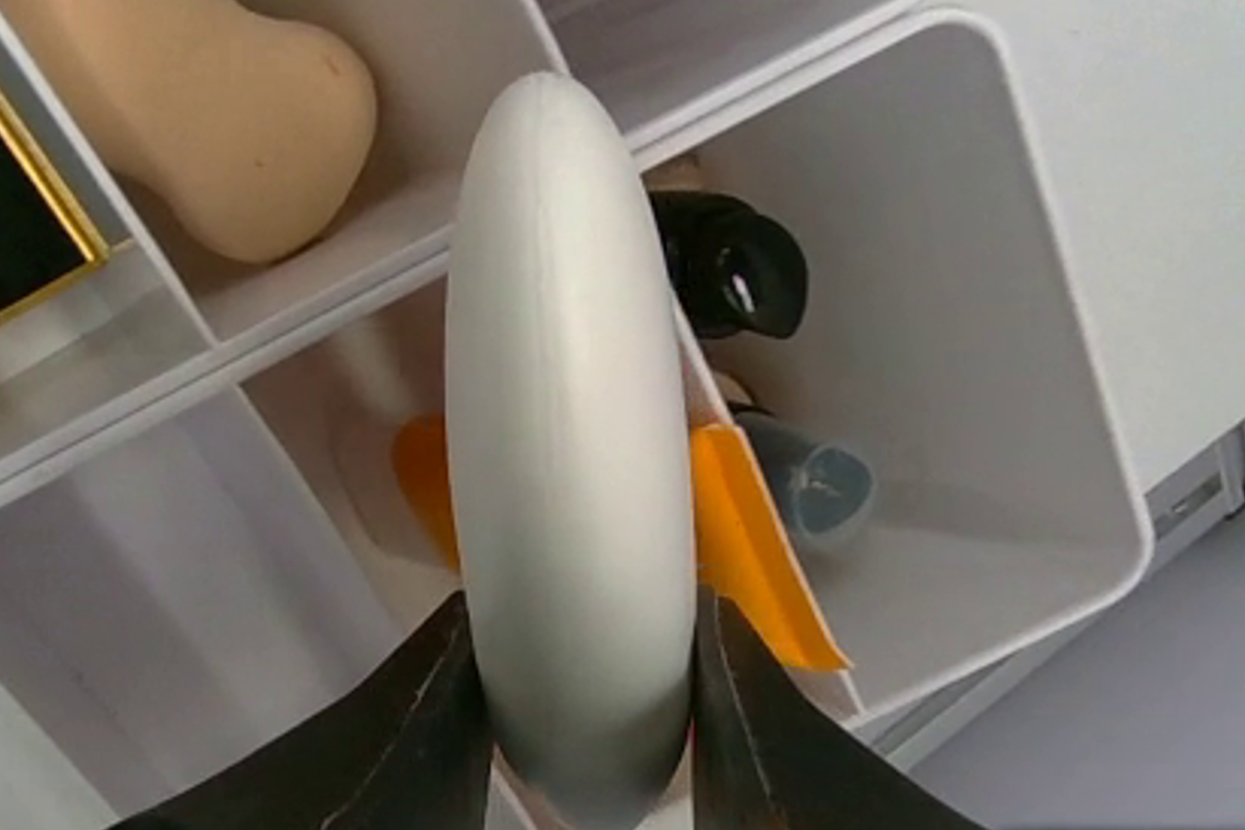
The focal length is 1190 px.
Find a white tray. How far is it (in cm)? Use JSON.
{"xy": [1007, 140], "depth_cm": 15.6}
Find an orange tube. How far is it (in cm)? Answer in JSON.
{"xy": [755, 558], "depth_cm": 17.0}
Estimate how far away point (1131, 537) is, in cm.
18.4
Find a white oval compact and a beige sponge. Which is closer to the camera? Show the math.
White oval compact: at (561, 413), depth ≈ 10.0 cm
Beige sponge: at (128, 34), depth ≈ 16.2 cm
Compare the depths: 10.0 < 16.2
Answer: white oval compact
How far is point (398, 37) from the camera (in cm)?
17.0
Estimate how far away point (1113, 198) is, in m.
0.363
